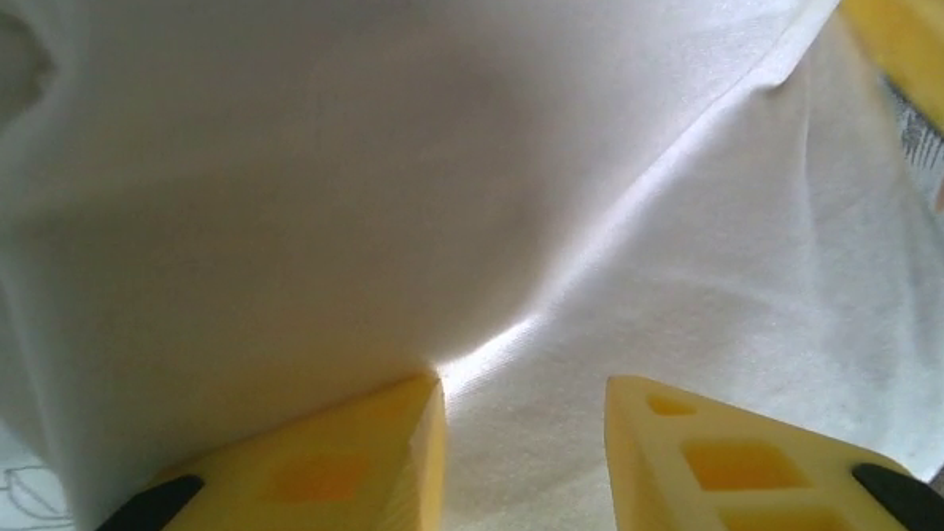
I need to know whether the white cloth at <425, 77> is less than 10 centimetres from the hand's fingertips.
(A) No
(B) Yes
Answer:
B
